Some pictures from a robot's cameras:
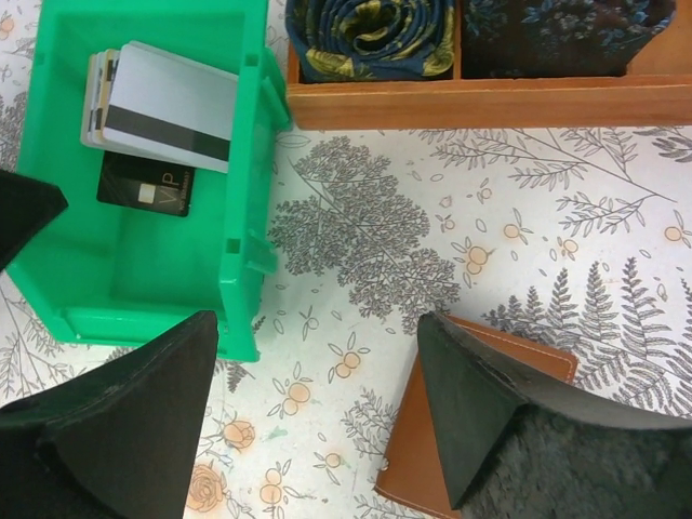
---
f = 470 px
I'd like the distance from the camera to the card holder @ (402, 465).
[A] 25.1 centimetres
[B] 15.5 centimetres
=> A
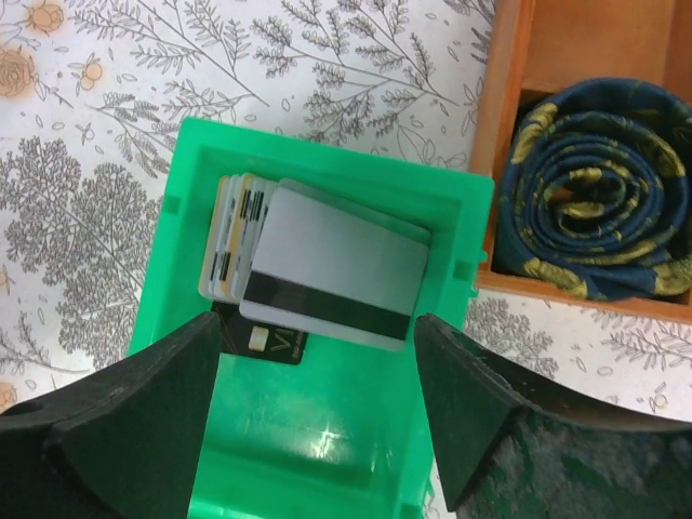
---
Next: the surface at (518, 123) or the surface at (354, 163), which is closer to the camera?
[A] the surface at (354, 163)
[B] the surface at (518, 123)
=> A
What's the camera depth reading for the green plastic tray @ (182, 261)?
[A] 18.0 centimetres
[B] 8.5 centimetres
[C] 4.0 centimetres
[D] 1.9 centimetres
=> A
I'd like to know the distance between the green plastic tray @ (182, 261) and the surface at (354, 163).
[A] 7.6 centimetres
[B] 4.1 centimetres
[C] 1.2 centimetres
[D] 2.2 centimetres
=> A
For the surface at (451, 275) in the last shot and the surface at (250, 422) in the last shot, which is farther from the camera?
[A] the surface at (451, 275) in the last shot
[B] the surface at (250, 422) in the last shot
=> B
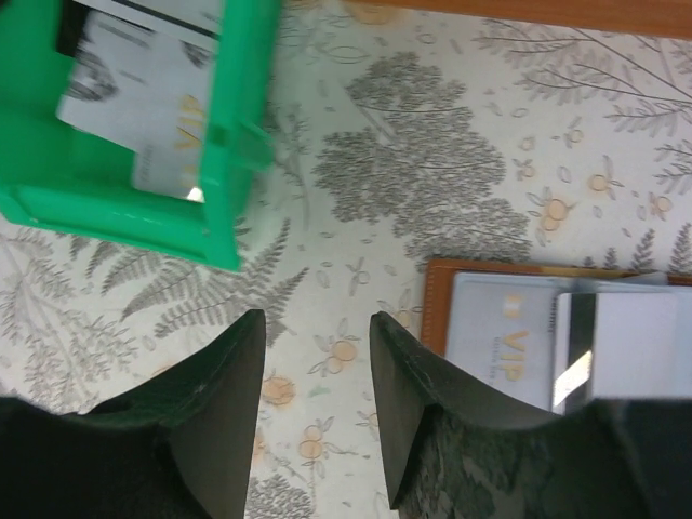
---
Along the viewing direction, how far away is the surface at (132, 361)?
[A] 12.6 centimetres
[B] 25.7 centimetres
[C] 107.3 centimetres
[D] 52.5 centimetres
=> B
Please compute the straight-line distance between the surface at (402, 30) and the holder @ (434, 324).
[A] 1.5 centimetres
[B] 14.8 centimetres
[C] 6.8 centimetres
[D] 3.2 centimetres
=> B
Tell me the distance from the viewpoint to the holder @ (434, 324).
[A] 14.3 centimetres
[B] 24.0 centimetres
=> B
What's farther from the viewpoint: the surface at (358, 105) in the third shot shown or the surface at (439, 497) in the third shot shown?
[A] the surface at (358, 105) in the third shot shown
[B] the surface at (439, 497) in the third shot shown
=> A
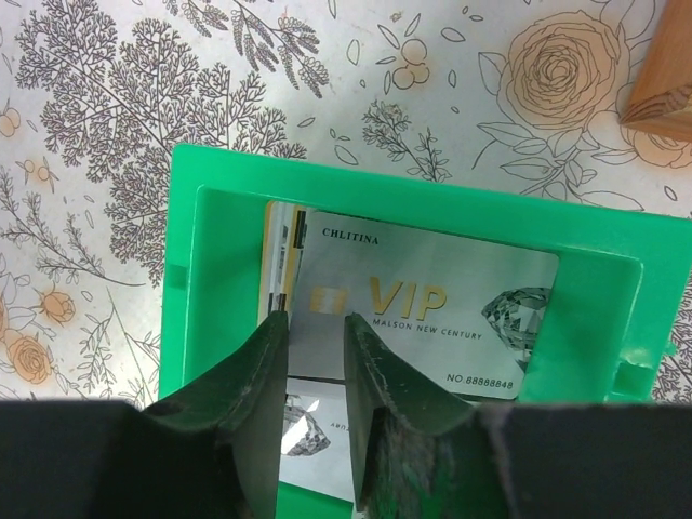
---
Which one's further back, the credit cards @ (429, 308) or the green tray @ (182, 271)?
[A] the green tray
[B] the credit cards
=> B
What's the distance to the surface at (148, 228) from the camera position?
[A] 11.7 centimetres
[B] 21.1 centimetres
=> B
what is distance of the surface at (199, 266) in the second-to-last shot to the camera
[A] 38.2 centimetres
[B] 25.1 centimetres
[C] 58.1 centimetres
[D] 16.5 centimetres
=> B
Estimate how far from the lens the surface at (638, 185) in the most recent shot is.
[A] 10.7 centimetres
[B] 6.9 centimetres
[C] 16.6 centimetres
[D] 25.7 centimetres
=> C
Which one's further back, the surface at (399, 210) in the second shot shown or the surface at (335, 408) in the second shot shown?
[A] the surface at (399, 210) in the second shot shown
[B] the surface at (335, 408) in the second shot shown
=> B
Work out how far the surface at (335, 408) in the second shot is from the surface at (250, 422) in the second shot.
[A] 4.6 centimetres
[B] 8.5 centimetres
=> A
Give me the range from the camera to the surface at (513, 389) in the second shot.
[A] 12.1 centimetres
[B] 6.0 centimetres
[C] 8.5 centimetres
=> C
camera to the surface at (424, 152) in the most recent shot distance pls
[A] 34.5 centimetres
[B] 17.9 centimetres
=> B
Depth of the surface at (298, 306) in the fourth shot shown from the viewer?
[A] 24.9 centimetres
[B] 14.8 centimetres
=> B
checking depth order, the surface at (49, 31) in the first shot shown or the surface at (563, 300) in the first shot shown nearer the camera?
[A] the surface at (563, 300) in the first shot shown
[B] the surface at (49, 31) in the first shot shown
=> B
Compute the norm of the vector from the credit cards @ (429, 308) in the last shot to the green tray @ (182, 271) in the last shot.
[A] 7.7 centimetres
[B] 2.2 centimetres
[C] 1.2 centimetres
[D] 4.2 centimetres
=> A
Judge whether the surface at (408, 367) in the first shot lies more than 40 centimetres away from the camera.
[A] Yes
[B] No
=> B
